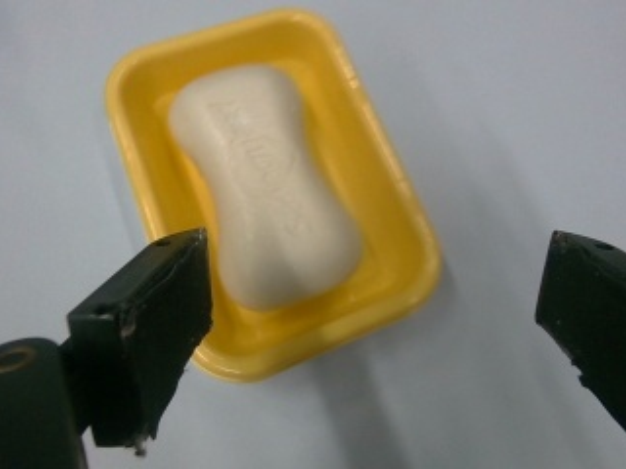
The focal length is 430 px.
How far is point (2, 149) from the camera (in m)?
0.18
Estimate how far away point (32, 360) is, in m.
0.06
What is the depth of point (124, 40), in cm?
19.9
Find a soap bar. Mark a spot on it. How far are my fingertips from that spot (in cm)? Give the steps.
Where the fingertips would meet: at (365, 266), depth ≈ 11.2 cm
Soap bar: at (288, 237), depth ≈ 13.9 cm
Forward = object depth - fingertip depth = 13.9 - 11.2 = 2.7 cm
Right of the fingertips ≈ -2.3 cm
Down from the fingertips ≈ -0.8 cm
Distance = sqrt(forward^2 + right^2 + down^2) = sqrt(2.7^2 + (-2.3)^2 + (-0.8)^2) = 3.6 cm
